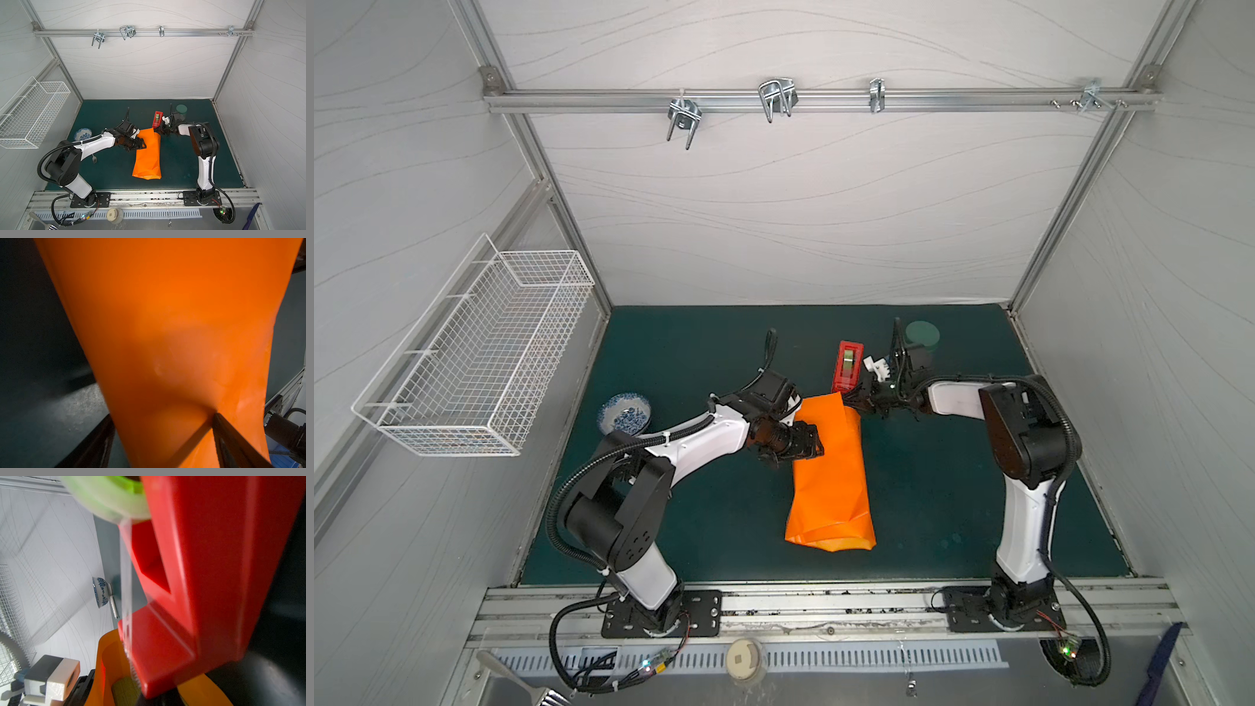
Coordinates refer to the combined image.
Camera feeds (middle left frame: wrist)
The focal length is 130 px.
<question>Does the gap between the lens and the point at (229, 400) exceed 3 inches? Answer yes or no.</question>
<answer>yes</answer>
<question>Tell me the distance from the viewpoint to the point at (42, 379).</question>
<answer>4.0 inches</answer>
<question>How distant is the point at (106, 438) from the point at (37, 326)?</question>
<answer>3.3 inches</answer>
<question>depth of the point at (42, 255)</question>
<answer>3.2 inches</answer>
<question>Seen from the camera, which is farther off, the point at (227, 273) or the point at (305, 321)?</question>
<answer>the point at (305, 321)</answer>
<question>Estimate the distance that separates the point at (229, 400) and the point at (305, 321).</question>
<answer>17.4 inches</answer>
<question>how far is the point at (227, 273) from the point at (42, 255) in real life</question>
<answer>4.2 inches</answer>
